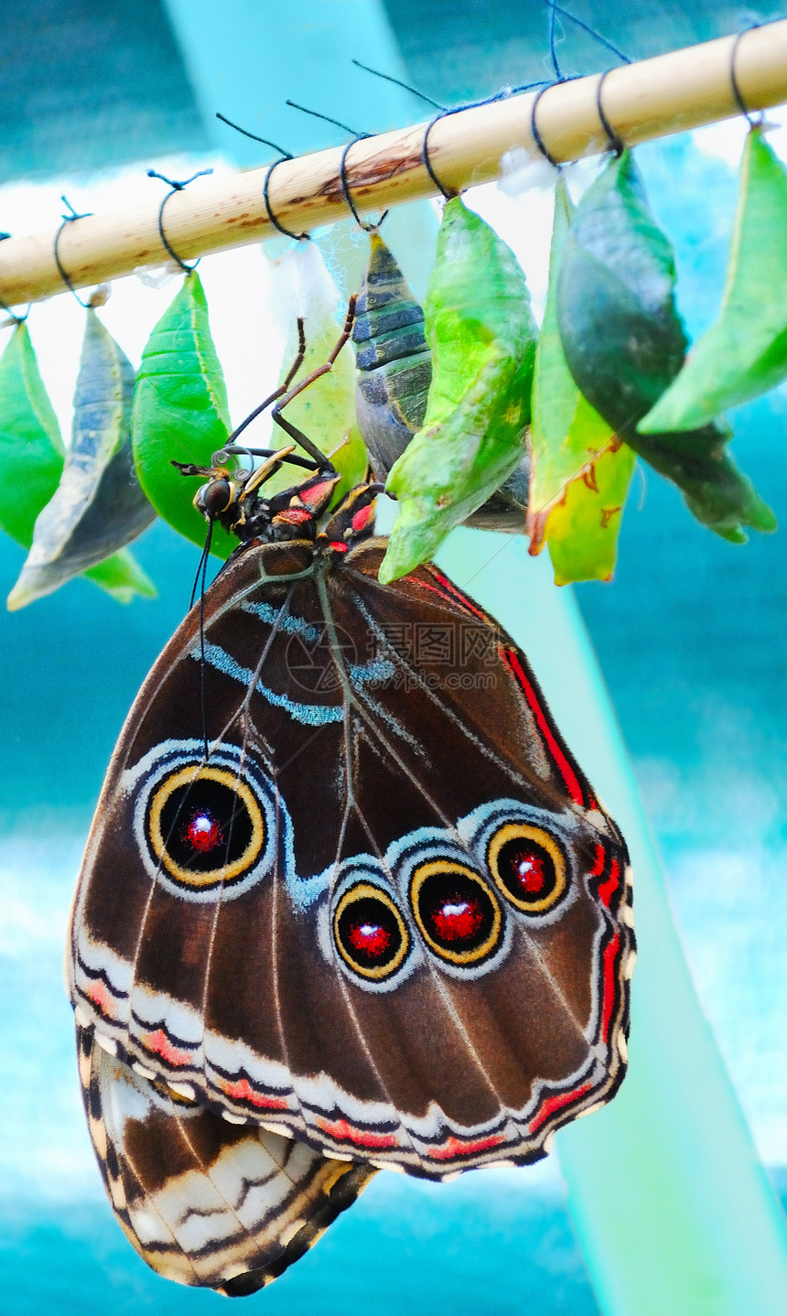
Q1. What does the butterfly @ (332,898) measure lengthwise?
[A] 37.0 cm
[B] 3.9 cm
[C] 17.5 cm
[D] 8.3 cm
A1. D

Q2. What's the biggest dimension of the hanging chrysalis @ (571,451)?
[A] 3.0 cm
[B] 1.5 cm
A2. A

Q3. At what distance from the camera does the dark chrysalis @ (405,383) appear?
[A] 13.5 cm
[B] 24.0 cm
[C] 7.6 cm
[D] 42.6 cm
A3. A

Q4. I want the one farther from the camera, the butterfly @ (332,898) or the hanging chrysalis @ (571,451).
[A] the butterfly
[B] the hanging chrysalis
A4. A

